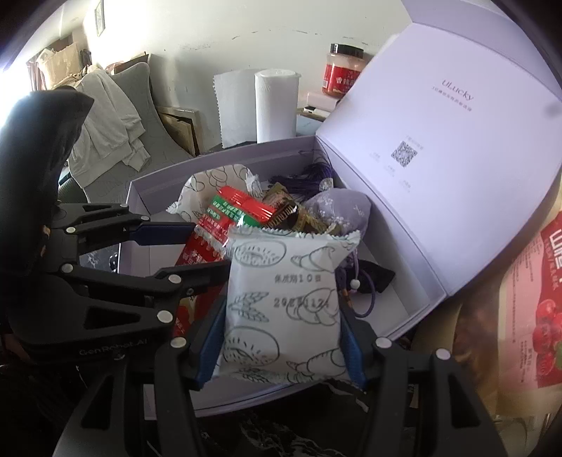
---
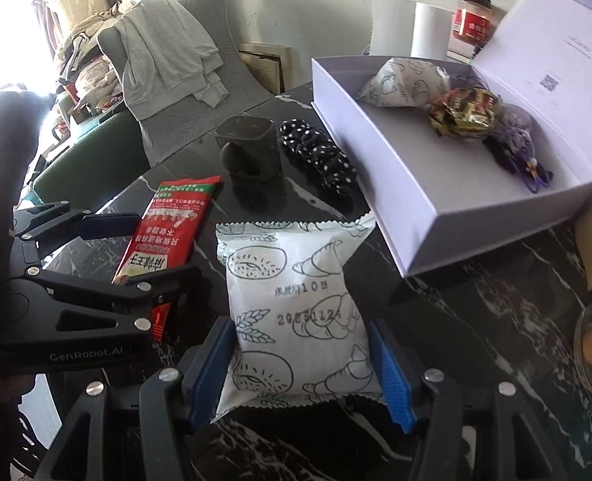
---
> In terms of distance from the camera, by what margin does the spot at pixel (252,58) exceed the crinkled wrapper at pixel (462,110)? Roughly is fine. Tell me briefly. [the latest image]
About 65cm.
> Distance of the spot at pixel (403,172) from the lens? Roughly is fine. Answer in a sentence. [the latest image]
It's 13cm away.
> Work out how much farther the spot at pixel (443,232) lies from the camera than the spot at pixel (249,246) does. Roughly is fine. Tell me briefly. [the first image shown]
3cm behind.
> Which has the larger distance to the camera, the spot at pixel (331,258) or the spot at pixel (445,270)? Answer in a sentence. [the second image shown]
It would be the spot at pixel (445,270).
